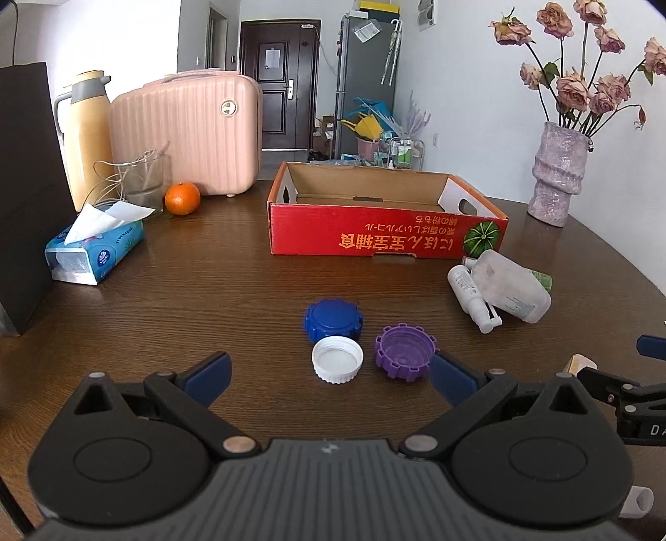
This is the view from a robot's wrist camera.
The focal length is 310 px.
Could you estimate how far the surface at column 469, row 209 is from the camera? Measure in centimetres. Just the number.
49.2
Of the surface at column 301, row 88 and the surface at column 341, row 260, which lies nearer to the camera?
surface at column 341, row 260
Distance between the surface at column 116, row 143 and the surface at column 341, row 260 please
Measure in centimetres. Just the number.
49.3
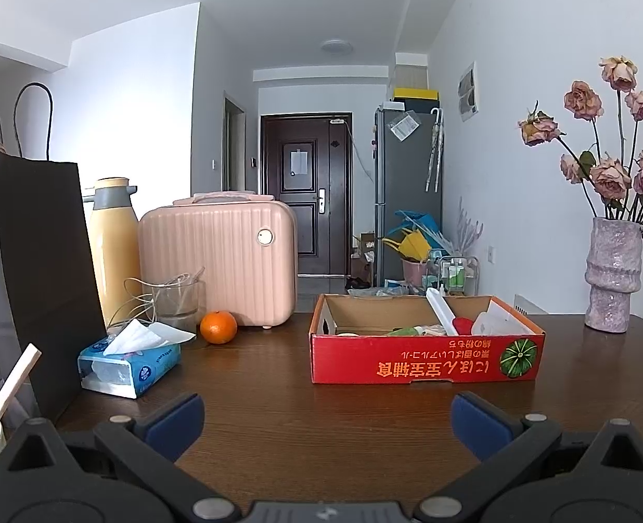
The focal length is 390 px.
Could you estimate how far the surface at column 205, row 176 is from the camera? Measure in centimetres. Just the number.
320.1
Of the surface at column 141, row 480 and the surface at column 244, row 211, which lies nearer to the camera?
surface at column 141, row 480
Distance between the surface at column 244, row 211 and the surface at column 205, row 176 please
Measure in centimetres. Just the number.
274.1
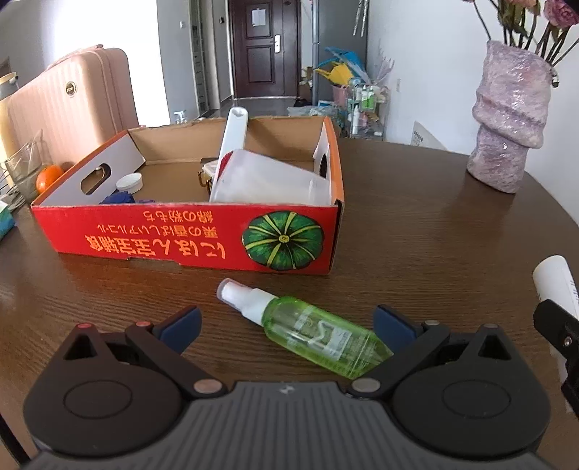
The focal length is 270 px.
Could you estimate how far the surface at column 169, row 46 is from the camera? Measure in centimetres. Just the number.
205.4
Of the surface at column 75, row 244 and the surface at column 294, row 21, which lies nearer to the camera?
surface at column 75, row 244
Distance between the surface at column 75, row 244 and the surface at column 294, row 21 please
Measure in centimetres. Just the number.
464.2
